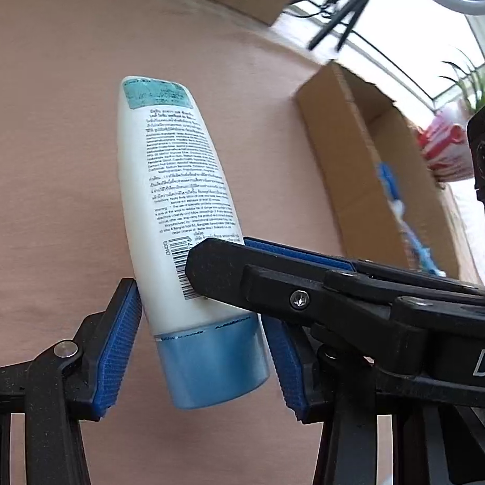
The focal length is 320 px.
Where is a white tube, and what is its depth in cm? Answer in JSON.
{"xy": [175, 192], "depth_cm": 11.6}
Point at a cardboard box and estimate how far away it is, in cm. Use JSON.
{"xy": [354, 125], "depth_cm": 27.0}
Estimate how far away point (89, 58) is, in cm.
22.0
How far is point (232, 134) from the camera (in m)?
0.263
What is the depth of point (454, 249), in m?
0.303
